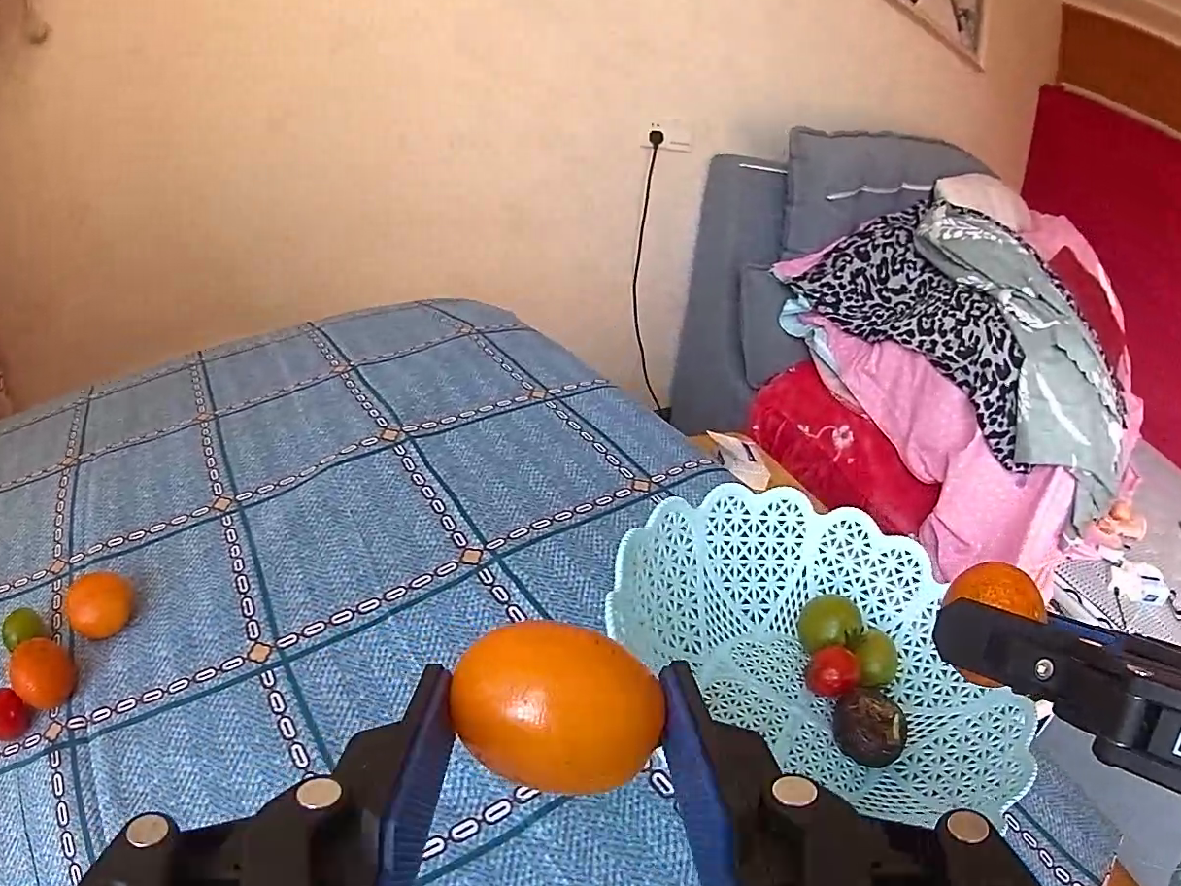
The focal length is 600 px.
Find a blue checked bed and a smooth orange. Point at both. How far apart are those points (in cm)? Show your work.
Blue checked bed: at (291, 507), depth ≈ 34.4 cm
Smooth orange: at (558, 706), depth ≈ 10.4 cm
Gap in the image plane ≈ 16.9 cm
Depth gap = 34.4 - 10.4 = 24.0 cm
Total distance = sqrt(gap in the image plane^2 + depth gap^2) = sqrt(16.9^2 + 24.0^2) = 29.4 cm
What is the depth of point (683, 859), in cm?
20.8
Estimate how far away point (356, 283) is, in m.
1.123
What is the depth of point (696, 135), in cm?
126.5
